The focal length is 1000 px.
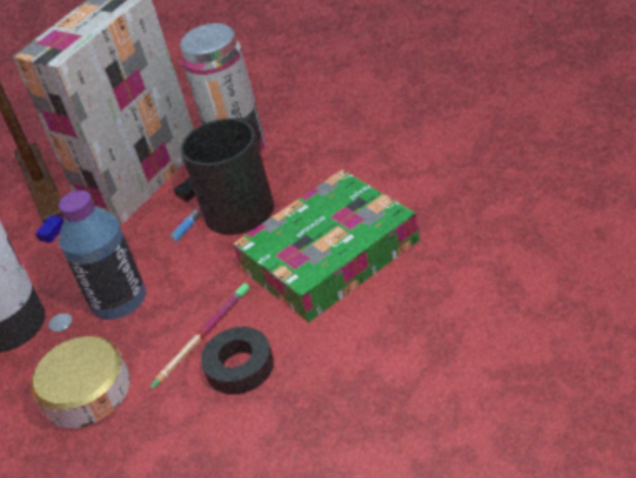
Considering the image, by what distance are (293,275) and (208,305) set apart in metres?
0.10

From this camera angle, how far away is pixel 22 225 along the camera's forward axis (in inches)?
44.50

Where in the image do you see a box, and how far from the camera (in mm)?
(109,99), 1030 mm

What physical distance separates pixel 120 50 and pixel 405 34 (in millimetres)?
412

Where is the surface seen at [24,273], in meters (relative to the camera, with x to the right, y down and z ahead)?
(-0.288, 0.034, 0.972)

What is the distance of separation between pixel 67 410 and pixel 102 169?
0.28 metres

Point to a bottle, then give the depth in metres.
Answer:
[100,258], 0.937 metres

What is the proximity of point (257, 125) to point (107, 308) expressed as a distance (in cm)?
28.0

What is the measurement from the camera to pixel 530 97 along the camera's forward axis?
113.1 centimetres

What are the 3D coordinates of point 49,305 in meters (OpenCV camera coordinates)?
(-0.276, 0.068, 1.021)

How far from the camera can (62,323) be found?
3.262 feet

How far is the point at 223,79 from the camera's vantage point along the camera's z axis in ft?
3.47

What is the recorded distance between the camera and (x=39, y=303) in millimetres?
998

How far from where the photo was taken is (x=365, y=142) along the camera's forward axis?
1126 mm

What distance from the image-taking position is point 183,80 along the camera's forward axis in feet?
4.26

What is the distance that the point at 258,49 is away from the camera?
1321mm
